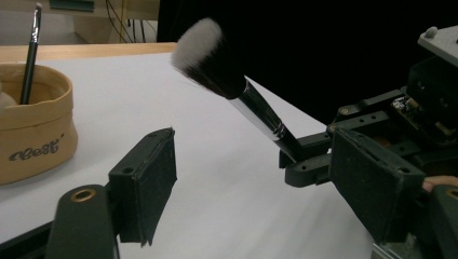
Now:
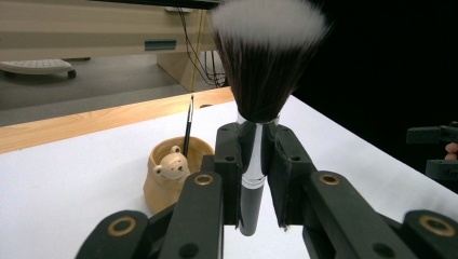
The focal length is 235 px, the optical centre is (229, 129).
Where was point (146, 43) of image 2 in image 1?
[52, 0]
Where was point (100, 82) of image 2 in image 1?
out of view
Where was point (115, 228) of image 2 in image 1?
on the gripper
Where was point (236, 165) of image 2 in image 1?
on the gripper
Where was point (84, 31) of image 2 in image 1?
out of view
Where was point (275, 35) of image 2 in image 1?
moved
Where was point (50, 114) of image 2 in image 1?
out of view
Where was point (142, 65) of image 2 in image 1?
[54, 32]
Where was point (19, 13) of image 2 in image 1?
out of view
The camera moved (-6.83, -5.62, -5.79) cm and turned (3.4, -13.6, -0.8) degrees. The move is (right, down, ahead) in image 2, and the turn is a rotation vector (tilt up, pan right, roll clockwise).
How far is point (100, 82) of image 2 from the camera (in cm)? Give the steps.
Same point in image 1: out of view, so can't triangulate
Depth ≈ 170.5 cm
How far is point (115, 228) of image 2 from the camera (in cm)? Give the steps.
Same point in image 1: it moves with the camera, so can't triangulate
Depth ≈ 5.5 cm
